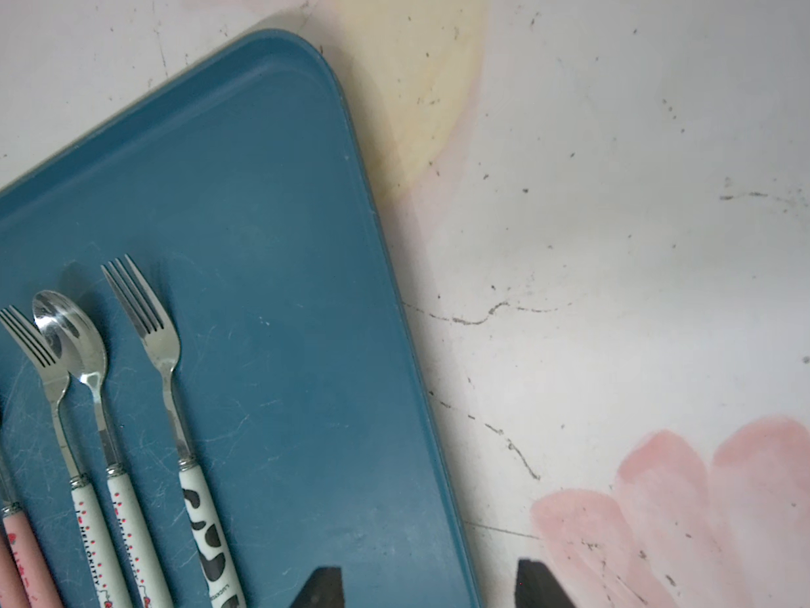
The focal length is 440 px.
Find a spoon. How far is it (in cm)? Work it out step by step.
Location: (73, 338)
Opposite edges: (53, 291), (173, 605)
Span in pixels = sqrt((173 - 53)^2 + (605 - 291)^2) = 336 px
True span ≈ 17.1 cm
Depth = focal length * true span / span in pixels = 440 * 17.1 / 336 = 22.4 cm
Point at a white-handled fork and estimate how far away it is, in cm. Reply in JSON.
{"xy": [130, 286], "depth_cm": 22.4}
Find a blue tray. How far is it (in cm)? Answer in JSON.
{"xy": [218, 185], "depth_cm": 20.4}
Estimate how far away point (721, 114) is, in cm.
14.1
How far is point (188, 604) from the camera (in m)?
0.250
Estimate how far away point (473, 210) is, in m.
0.171
